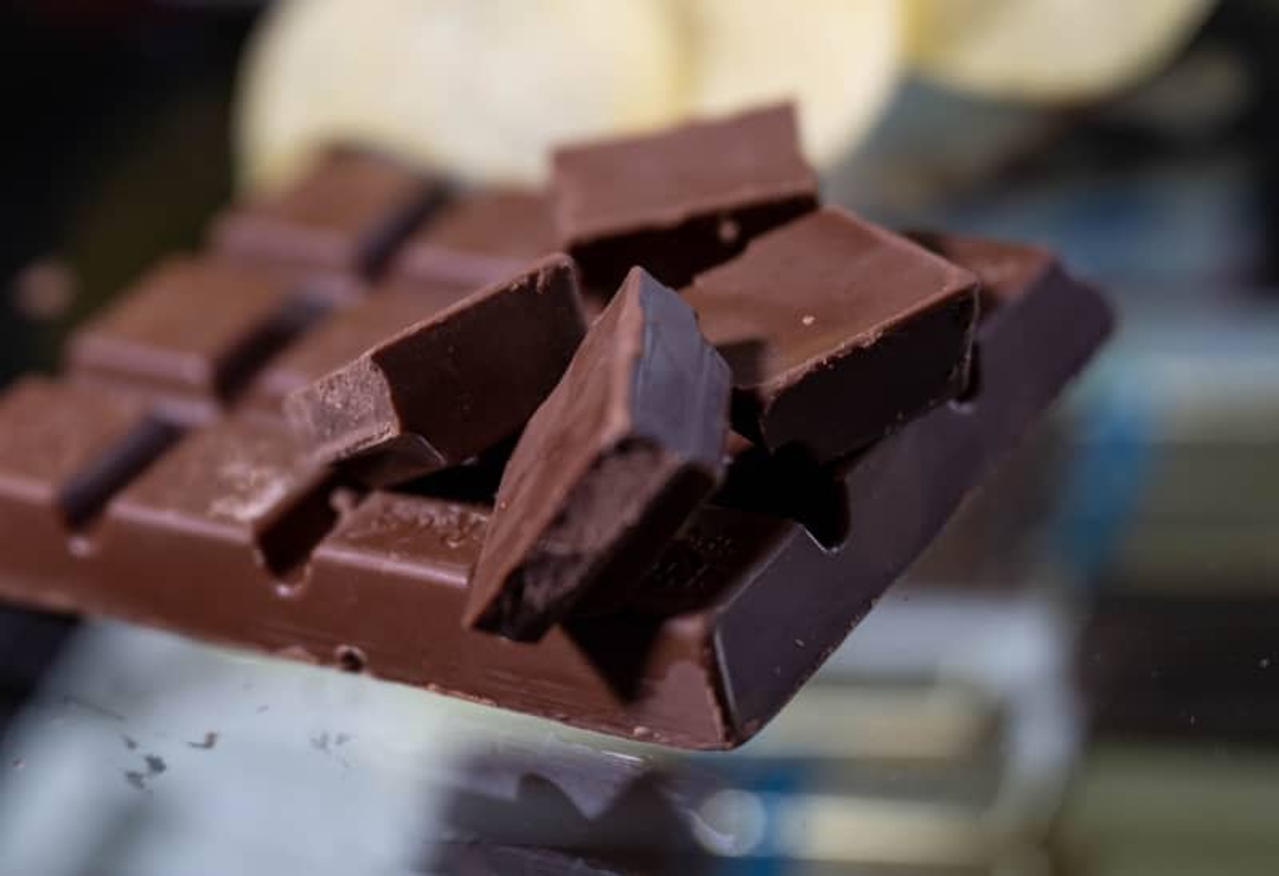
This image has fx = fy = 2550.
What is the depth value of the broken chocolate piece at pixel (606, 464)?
161 mm

